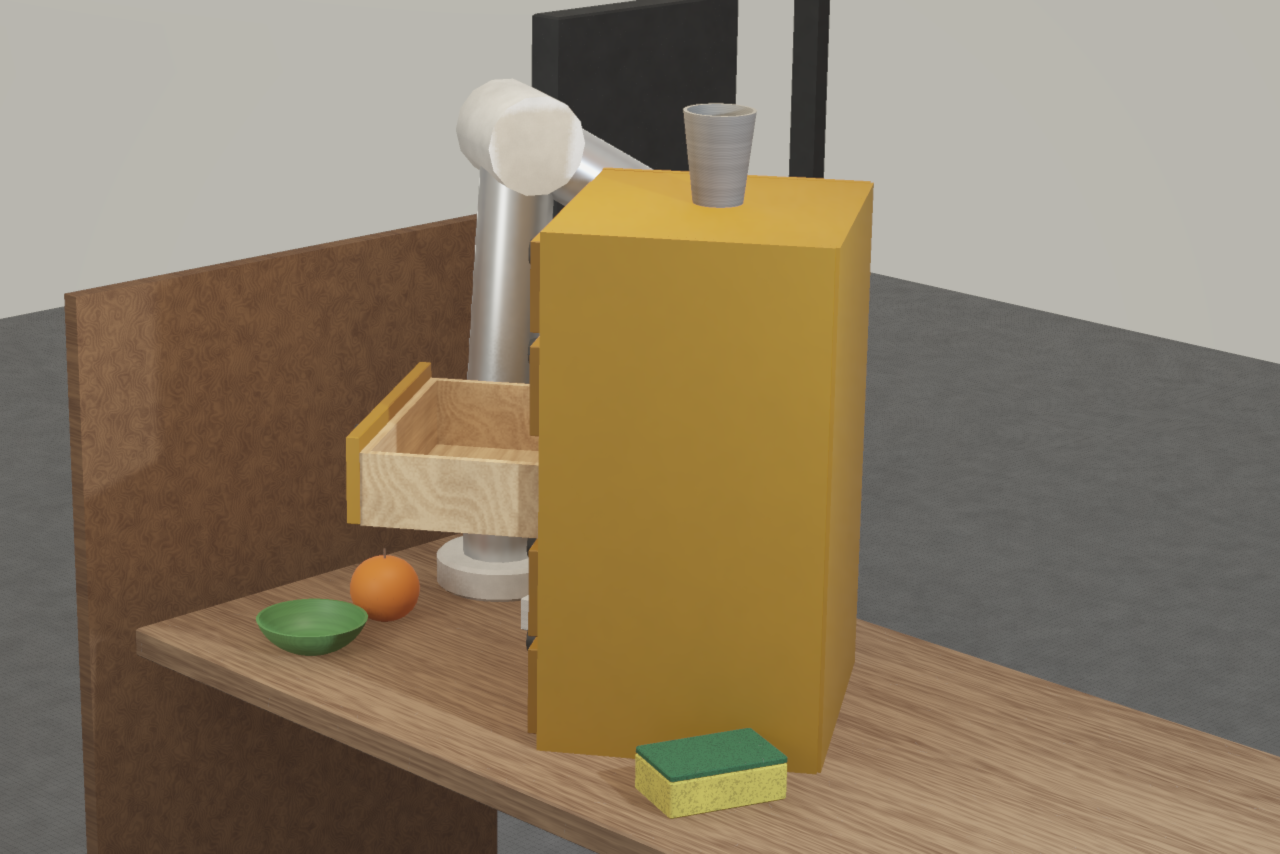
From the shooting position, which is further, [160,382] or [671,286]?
[160,382]

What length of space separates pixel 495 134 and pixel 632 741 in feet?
2.121

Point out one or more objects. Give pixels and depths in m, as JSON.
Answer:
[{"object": "bowl", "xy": [312, 625], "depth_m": 2.923}]

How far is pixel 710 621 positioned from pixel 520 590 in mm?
478

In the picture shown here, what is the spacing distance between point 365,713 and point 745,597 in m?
0.402

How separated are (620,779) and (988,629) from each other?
9.824 ft

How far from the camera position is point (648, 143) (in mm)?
5158

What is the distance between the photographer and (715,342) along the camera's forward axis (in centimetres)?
251.0

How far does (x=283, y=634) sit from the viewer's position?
9.301 ft

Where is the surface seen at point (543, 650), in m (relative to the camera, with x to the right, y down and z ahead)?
(-0.087, 0.202, 2.618)

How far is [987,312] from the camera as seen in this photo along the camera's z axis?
25.814ft

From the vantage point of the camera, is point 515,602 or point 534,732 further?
point 515,602

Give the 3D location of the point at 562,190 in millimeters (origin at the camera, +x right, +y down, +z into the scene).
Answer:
(-79, -240, 2949)

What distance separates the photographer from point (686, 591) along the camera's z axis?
2.578 meters

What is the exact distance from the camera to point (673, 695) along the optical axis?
2608 mm

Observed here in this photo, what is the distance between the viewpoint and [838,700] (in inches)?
107.48

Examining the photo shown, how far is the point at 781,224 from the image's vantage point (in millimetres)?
2557
